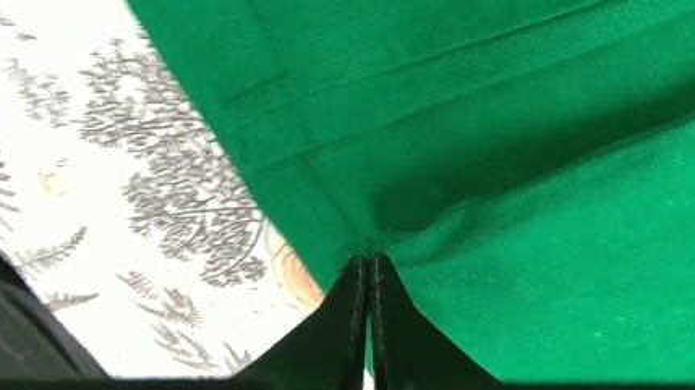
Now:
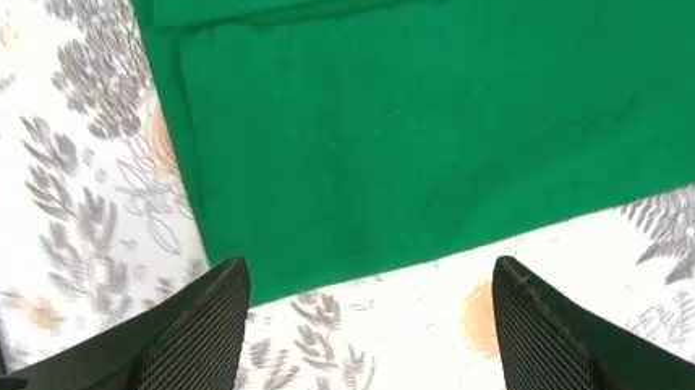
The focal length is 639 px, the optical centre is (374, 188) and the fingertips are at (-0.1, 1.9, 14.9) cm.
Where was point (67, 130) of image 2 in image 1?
[174, 282]
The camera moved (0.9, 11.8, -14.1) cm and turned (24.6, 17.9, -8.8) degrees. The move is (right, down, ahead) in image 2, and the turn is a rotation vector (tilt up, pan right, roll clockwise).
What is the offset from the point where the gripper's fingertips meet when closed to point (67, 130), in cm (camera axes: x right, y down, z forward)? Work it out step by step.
In image 1: (174, 282)
Lens distortion: small
With the camera's turn undone = (174, 282) rotated by (-24.6, -17.9, 8.8) degrees = (-193, 590)
Disparity in y = 590 - 130 = 460 px
Pixels from centre = 590 - 188 = 402 px
Depth = (focal length * move down - pixels from centre * move ahead) / disparity = (639 * 11.8 - 402 * (-14.1)) / 460 = (7540.2 - (-5668.2)) / 460 = 13208.4 / 460 = 28.7 cm
Right of the camera = (x - centre x) * depth / focal length = (67 - 374) * 28.7 / 639 = -13.8 cm
Down from the camera = (y - centre y) * depth / focal length = (130 - 188) * 28.7 / 639 = -2.6 cm
Offset = (right, down, depth) - fingertips = (-13.8, -2.6, 28.7) - (-0.1, 1.9, 14.9) = (-13.7, -4.5, 13.8) cm
Would closing now pinch that exact spot? no
